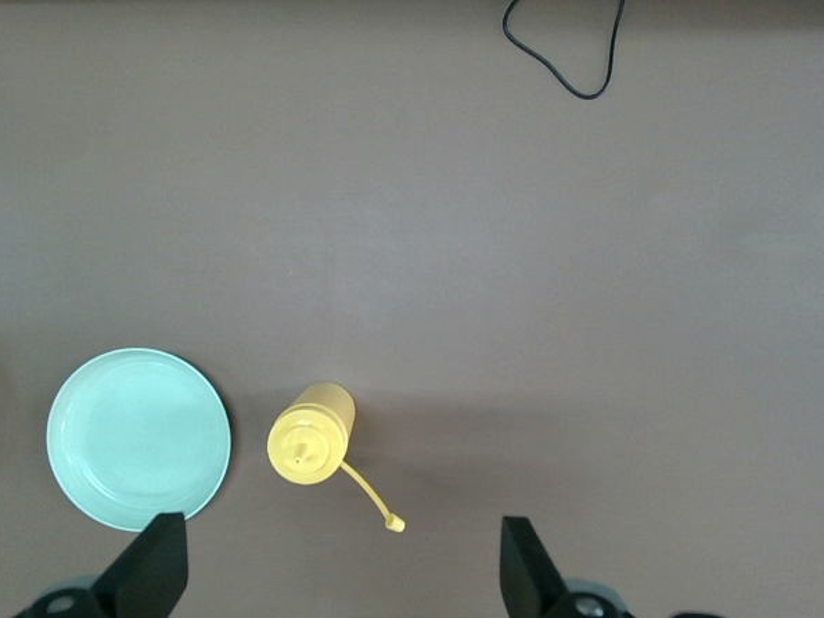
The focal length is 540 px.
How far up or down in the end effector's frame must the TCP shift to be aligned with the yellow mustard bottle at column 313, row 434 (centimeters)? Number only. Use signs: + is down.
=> 4.8
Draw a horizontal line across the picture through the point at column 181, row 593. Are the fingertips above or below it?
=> above
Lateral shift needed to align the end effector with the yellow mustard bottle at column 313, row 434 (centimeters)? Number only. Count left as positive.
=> 4.2
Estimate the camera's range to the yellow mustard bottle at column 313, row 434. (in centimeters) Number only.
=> 42.1
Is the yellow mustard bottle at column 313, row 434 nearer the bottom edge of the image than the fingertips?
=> no
